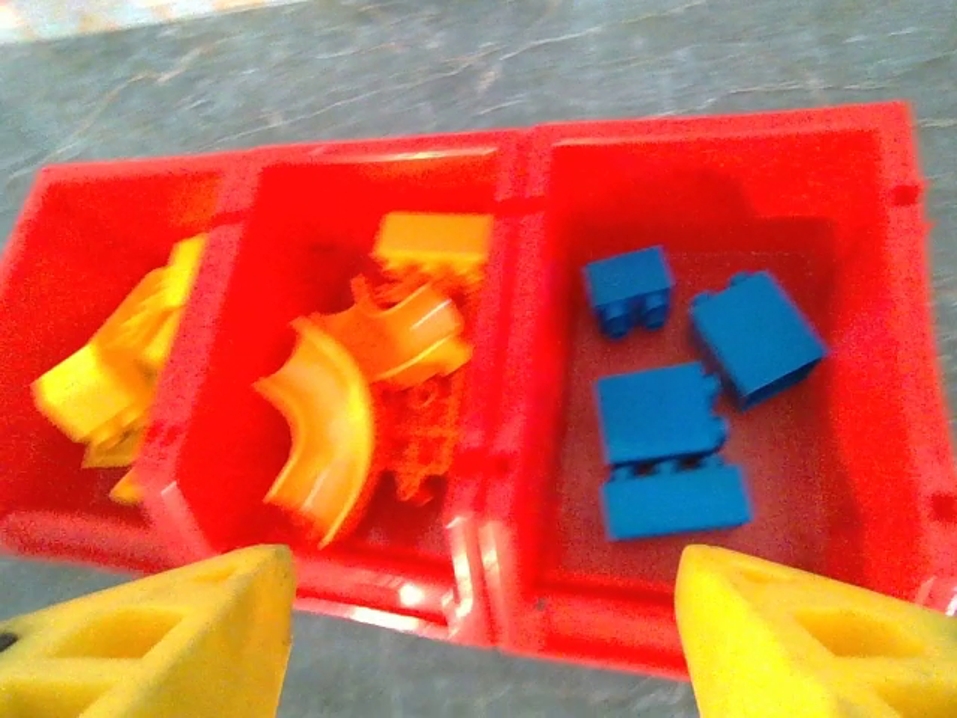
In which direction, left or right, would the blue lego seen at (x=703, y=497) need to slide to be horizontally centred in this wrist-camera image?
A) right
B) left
B
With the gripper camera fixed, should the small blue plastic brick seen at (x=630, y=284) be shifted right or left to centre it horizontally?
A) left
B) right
A
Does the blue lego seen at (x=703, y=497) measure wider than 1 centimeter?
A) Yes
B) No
A
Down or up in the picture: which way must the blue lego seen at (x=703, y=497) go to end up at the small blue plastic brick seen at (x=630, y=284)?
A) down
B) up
B
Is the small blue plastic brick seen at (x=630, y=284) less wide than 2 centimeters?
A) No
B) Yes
A
